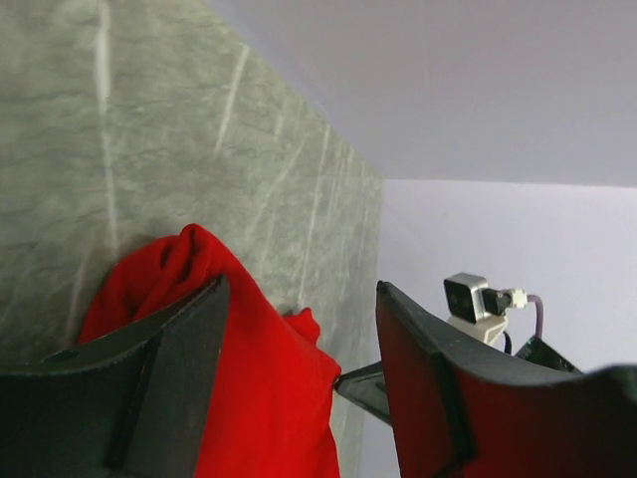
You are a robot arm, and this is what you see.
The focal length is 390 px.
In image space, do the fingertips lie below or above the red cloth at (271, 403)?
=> Above.
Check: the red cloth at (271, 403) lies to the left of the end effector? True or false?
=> True.
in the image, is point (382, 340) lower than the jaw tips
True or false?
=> True.
